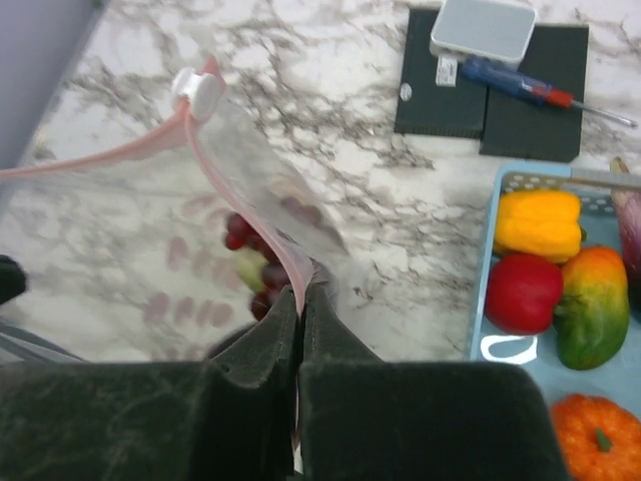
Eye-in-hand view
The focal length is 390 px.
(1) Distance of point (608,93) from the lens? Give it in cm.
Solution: Looking through the camera, point (608,93) is about 44.9 centimeters away.
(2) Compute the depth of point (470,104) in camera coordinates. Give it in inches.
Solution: The camera is separated from point (470,104) by 17.6 inches.
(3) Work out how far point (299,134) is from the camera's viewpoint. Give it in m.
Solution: Point (299,134) is at a depth of 0.504 meters.
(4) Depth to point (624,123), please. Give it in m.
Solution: The distance between the lens and point (624,123) is 0.440 meters.
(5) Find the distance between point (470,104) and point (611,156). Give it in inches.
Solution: The distance of point (470,104) from point (611,156) is about 6.6 inches.
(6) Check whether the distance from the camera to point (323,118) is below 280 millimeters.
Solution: no
